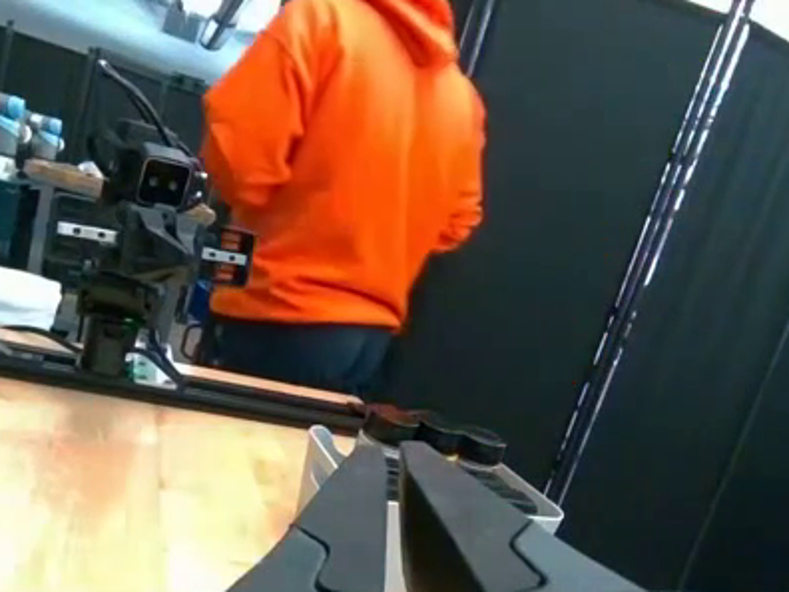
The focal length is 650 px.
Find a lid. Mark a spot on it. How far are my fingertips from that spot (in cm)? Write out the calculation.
Where the fingertips would meet: pixel (385, 470), depth ≈ 10.9 cm
Lid: pixel (389, 425), depth ≈ 54.9 cm
Ahead = object depth - fingertip depth = 54.9 - 10.9 = 44.0 cm
Right of the fingertips ≈ 4.6 cm
Down from the fingertips ≈ 3.7 cm
Distance = √(ahead² + right² + down²) = √(44.0² + 4.6² + 3.7²) = 44.4 cm
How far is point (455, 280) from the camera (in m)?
1.484
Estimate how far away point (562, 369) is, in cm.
157.0
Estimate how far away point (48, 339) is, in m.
0.840
